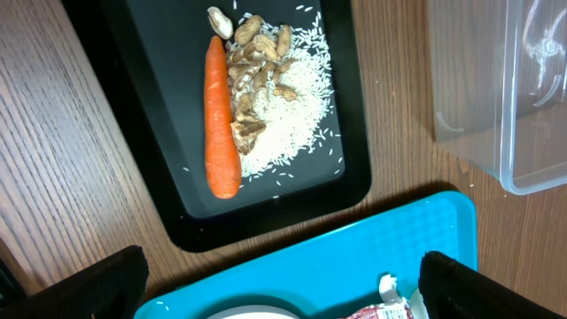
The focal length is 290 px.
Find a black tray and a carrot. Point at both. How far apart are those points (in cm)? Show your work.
Black tray: at (144, 36), depth: about 22.5 cm
Carrot: at (221, 151), depth: about 24.0 cm
Gap across the image: about 10.7 cm
Depth gap = 24.0 - 22.5 = 1.5 cm
Straight-line distance = sqrt(gap across the image^2 + depth gap^2) = sqrt(10.7^2 + 1.5^2) = 10.8 cm
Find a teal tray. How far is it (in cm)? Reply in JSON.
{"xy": [314, 279], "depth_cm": 34.5}
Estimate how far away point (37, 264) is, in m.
0.273
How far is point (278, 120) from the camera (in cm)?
25.1
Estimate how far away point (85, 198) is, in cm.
26.0
